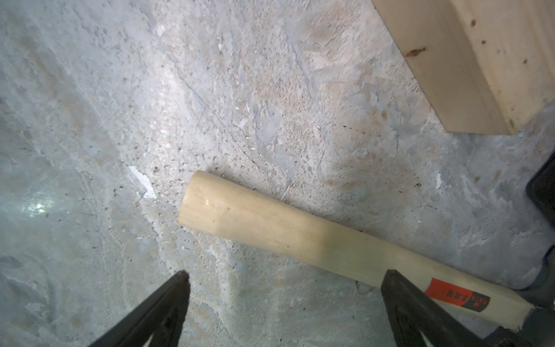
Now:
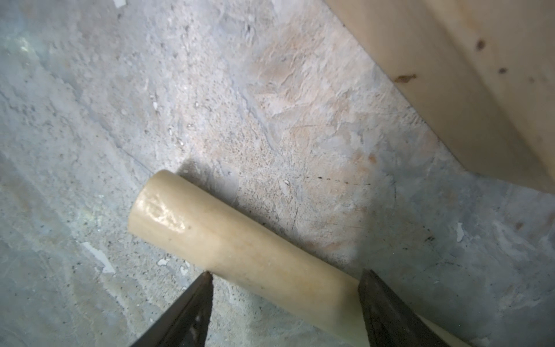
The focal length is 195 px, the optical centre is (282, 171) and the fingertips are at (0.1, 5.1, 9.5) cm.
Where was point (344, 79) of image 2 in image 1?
[371, 49]
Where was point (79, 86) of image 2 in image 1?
[154, 18]
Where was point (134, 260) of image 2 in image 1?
[177, 187]
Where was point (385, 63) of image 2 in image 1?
[401, 40]
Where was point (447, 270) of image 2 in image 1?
[427, 212]
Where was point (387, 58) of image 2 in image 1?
[404, 36]
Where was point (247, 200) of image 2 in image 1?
[285, 139]
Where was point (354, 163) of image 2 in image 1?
[371, 117]
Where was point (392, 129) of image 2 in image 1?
[400, 93]
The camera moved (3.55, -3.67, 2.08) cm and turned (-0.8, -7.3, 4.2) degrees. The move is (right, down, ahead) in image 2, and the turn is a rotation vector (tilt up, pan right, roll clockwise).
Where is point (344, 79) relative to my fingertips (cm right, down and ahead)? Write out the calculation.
Match in image 1: (371, 49)
Lens distortion: small, but non-square pixels can throw off triangulation
Depth by eye ≈ 9.1 cm
Right of the camera ≈ 2.9 cm
Down from the camera ≈ -4.0 cm
From the fingertips = (right, down, depth) - fingertips = (2.9, -4.0, 9.1) - (0.1, 5.1, 9.5) = (2.8, -9.1, -0.4) cm
Between the fingers? no
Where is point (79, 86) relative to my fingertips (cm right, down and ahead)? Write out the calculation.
Match in image 1: (154, 18)
Lens distortion: small
With the camera's turn undone = (154, 18) rotated by (0.8, 7.3, -4.2) degrees = (176, 33)
Shift in x = 176 - 79 = 97 px
Pixels from centre = 176 - 282 = -106 px
Depth = (focal length · move right - pixels from centre · move ahead) / shift = (195 · 3.55 - (-106) · 2.08) / 97 = (692.25 - (-220.48)) / 97 = 912.73 / 97 = 9.4 cm
Right of the camera ≈ -9.8 cm
Down from the camera ≈ -3.9 cm
From the fingertips = (right, down, depth) - fingertips = (-9.8, -3.9, 9.4) - (0.1, 5.1, 9.5) = (-9.9, -9.0, -0.1) cm
Between the fingers? no
